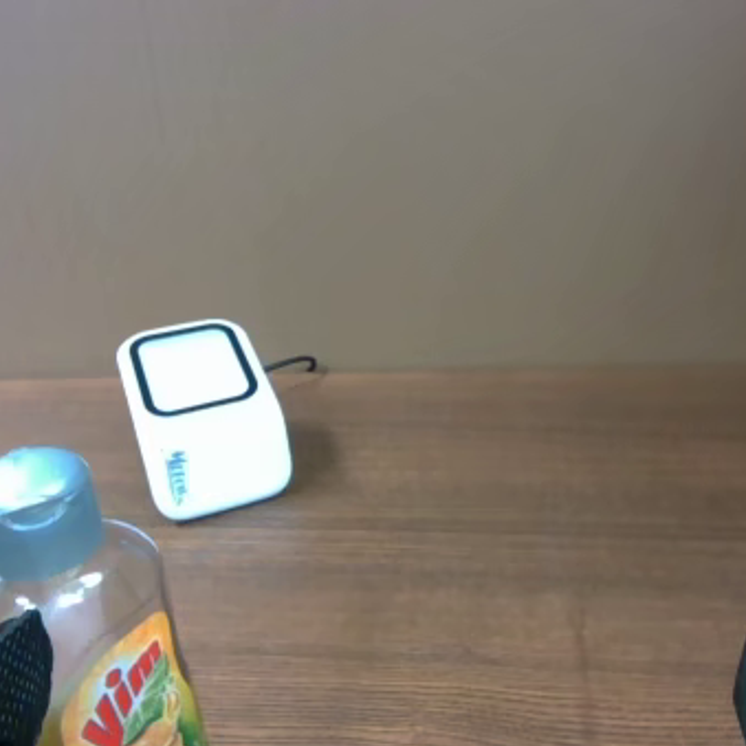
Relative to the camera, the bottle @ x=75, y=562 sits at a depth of 190 millimeters.
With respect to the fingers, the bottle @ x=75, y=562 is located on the left.
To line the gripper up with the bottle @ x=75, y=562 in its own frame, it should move 85 millimeters to the left and 49 millimeters down.
